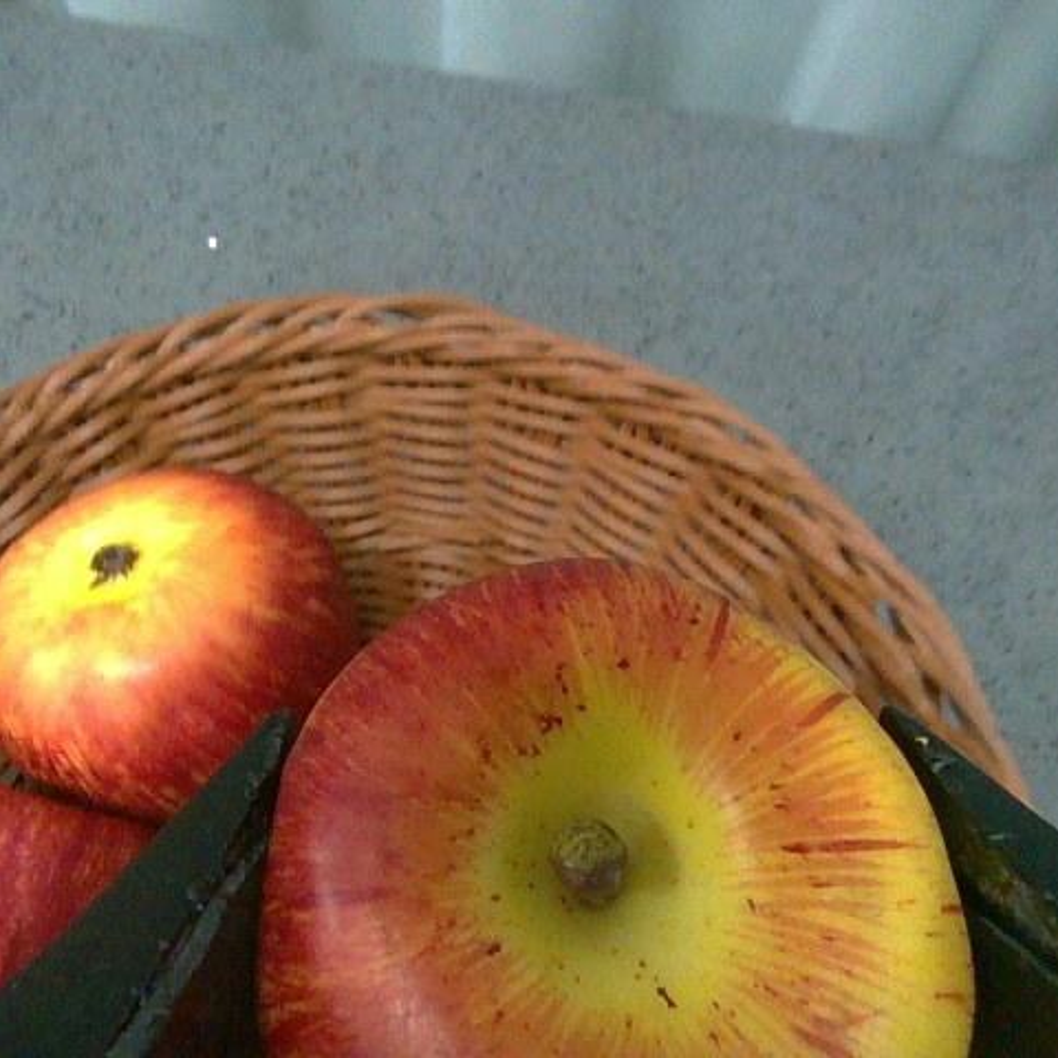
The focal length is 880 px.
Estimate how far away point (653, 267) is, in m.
0.309
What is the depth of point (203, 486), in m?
0.164
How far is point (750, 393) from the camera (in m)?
0.282
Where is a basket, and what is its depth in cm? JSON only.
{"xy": [459, 441], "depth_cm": 21.2}
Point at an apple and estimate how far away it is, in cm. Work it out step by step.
Pixel: (591, 816)
Edges: (276, 808), (929, 808)
Size in the image = 929 - 276 = 653 px
Actual size ≈ 5.7 cm
Distance = focal length * actual size / size in the image = 880 * 5.7 / 653 = 7.7 cm
